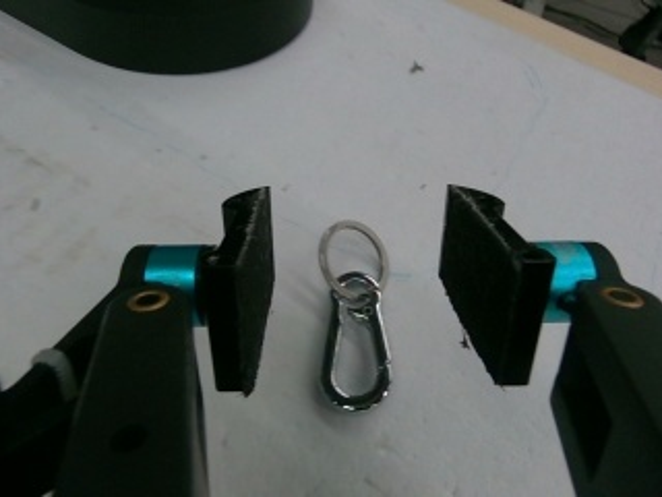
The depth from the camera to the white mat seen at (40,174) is 173mm.
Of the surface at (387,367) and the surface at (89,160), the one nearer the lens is the surface at (387,367).
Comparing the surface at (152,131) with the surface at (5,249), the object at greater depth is the surface at (152,131).
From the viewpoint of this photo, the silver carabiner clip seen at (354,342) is 152mm away.
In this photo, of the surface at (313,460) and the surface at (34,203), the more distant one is the surface at (34,203).
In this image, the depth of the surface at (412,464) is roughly 133mm.
